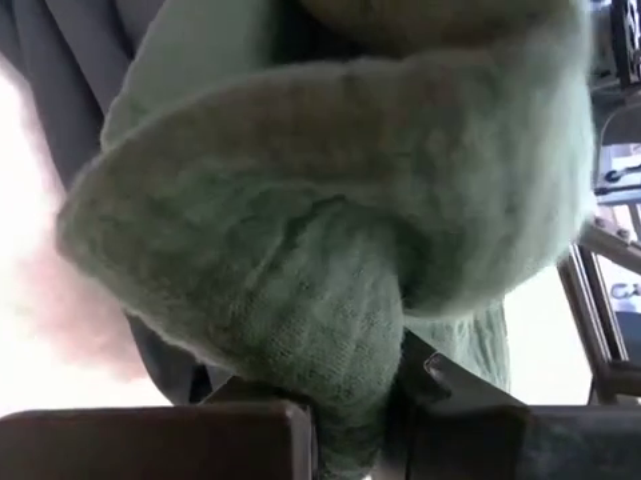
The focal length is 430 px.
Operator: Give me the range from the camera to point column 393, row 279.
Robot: Roughly 7.9 centimeters
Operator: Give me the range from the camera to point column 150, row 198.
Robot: Roughly 7.0 centimeters
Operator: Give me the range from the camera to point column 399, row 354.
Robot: Roughly 7.3 centimeters
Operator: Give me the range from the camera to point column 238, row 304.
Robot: Roughly 7.0 centimeters
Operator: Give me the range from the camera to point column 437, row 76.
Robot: Roughly 7.5 centimeters
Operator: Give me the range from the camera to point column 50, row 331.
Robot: Roughly 12.8 centimeters
